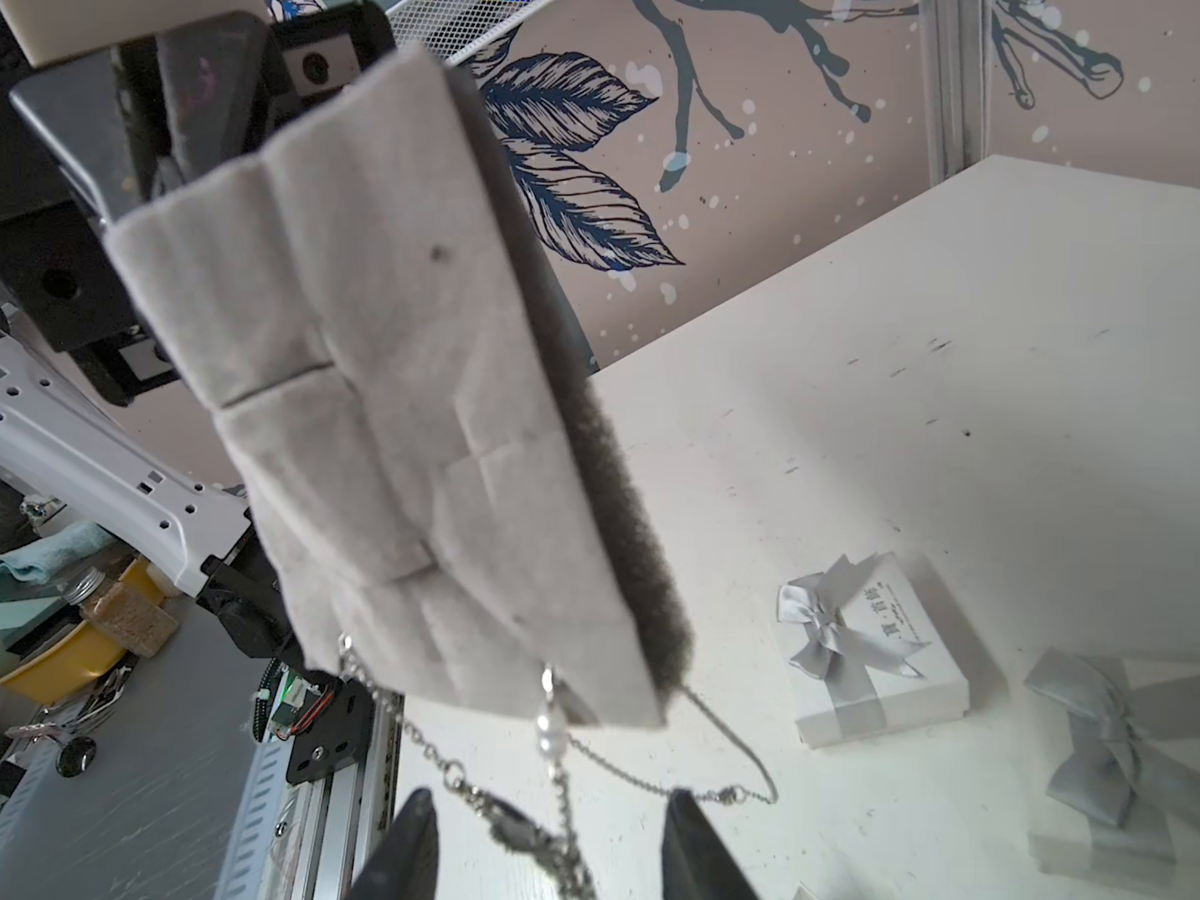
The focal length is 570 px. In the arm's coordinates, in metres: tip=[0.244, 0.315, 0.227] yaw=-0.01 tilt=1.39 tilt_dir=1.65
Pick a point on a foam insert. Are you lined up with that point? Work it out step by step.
Foam insert: at (399, 392)
Where the gripper would land if lowered vertically: (550, 818)
Offset right in the image ≈ 0.012 m (measured in the arm's xy plane; from this camera angle, the point appears left of the landing spot)
Offset up in the image ≈ 0.010 m
Image right, in the arm's axes = (cos(yaw), sin(yaw)) = (cos(-0.01), sin(-0.01)) = (1.000, -0.010)
Image up, in the arm's axes = (-sin(yaw), cos(yaw)) = (0.010, 1.000)
Move = offset right · image right + offset up · image up = 0.012 · (1.000, -0.010) + 0.010 · (0.010, 1.000) = (0.012, 0.010) m
Goal = tip + move = (0.244, 0.315) + (0.012, 0.010) = (0.256, 0.325) m
Length of the move = √(0.012² + 0.010²) = 0.016 m
Lined up (within 0.02 m)? 0.016 < 0.02, so yes
